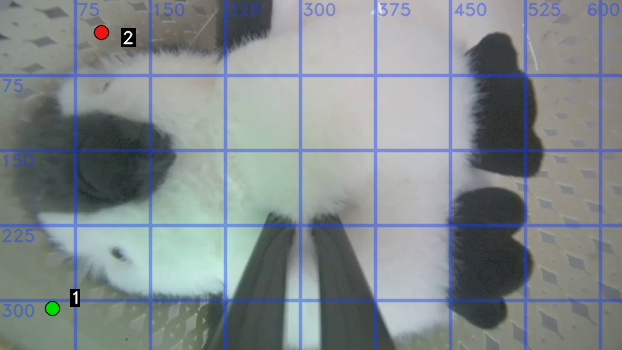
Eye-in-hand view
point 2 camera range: 0.112 m.
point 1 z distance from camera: 0.098 m.
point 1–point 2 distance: 0.131 m.
